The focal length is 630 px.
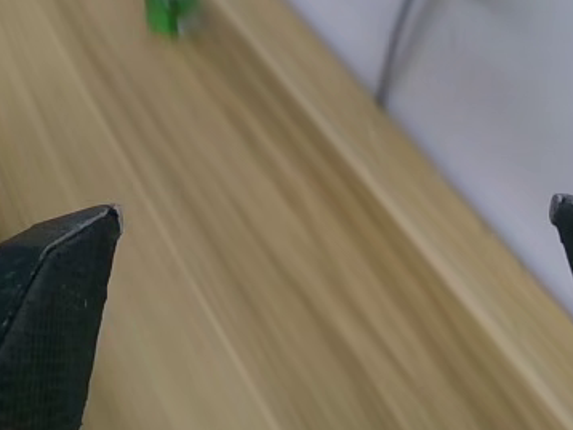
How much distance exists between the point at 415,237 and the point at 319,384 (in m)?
0.12

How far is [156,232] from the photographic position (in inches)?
15.33

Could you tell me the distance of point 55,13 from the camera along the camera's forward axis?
493mm

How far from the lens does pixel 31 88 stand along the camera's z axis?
0.45 m

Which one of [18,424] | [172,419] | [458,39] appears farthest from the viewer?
[458,39]

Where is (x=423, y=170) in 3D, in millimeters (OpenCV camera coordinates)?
(97, -32, 440)

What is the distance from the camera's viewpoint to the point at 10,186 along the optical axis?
1.311ft

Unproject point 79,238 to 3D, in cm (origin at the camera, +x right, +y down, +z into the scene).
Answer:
(-2.8, 0.3, 8.6)

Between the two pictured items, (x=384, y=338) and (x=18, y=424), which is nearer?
(x=18, y=424)

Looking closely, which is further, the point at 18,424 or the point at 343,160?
the point at 343,160

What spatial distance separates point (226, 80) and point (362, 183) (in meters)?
0.13

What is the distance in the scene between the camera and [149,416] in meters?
0.33

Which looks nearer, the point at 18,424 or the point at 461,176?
the point at 18,424

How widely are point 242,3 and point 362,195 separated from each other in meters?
0.21

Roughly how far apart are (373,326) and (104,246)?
0.939ft

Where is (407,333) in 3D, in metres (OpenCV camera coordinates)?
(0.070, 0.068, 0.369)

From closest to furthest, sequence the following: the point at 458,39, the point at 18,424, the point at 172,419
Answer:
1. the point at 18,424
2. the point at 172,419
3. the point at 458,39

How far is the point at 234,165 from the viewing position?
424 millimetres

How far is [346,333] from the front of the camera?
36.6cm

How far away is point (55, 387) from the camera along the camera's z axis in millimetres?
75

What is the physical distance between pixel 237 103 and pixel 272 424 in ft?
0.75

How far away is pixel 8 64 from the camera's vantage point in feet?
1.50
